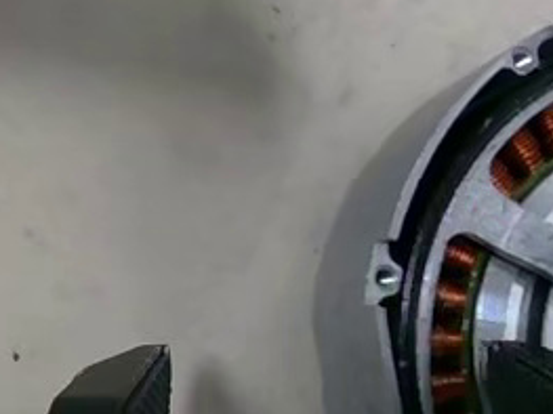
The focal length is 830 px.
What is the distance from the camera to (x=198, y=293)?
0.119 metres

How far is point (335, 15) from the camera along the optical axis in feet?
0.435

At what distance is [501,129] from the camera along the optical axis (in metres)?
0.109

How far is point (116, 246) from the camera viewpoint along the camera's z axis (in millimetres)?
117

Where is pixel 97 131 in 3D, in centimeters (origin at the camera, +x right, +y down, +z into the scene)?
(-2.6, -1.1, 11.9)

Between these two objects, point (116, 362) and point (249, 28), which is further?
point (249, 28)

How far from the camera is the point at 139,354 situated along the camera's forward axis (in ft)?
0.350

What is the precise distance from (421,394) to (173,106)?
0.055m

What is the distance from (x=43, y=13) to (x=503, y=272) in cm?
7.3

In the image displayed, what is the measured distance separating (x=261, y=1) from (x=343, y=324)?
5.1cm

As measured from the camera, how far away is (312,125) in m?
0.129

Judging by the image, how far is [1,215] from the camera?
0.114 m

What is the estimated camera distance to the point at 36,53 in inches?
4.67

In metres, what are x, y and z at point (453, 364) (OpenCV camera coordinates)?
(0.022, 0.020, 0.104)

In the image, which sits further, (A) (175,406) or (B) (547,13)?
(B) (547,13)

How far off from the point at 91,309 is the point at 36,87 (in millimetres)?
32

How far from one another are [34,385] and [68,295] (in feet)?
0.043

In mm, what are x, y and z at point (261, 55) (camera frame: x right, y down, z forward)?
(-2, -23, 128)

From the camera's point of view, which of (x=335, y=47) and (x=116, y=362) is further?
(x=335, y=47)

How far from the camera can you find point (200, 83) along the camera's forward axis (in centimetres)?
12.5

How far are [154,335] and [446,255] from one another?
0.042 m
